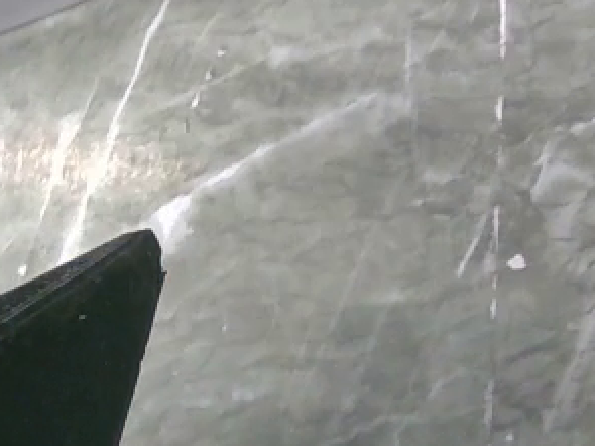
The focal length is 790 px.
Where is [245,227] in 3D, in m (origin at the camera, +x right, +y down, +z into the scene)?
(-0.017, 0.001, 0.270)

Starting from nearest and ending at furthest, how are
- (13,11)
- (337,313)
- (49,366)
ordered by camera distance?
1. (49,366)
2. (13,11)
3. (337,313)

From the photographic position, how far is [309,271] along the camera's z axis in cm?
27.2

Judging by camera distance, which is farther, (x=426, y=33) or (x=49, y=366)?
(x=426, y=33)

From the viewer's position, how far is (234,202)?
27.0cm

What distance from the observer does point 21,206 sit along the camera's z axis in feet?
0.86

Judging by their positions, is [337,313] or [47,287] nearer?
[47,287]

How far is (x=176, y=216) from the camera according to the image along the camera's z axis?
26.8 cm

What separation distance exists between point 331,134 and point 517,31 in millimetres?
82

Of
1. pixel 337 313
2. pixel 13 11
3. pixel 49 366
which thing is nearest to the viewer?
pixel 49 366

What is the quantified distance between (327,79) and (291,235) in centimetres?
5.6

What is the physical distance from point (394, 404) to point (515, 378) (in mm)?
45

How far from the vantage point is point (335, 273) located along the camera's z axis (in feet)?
0.90

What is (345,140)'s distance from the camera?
27.5cm

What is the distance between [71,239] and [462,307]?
5.21 inches

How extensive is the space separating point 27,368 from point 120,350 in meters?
0.03

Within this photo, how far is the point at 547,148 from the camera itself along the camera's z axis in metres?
0.28

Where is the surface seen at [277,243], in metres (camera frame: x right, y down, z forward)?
(-0.006, 0.006, 0.271)

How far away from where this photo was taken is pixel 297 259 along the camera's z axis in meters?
0.27

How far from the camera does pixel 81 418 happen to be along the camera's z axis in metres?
0.12

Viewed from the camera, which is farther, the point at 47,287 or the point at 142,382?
the point at 142,382

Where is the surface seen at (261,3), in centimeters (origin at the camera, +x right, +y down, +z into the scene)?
(-1.2, -7.7, 27.5)

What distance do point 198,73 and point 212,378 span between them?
101 mm
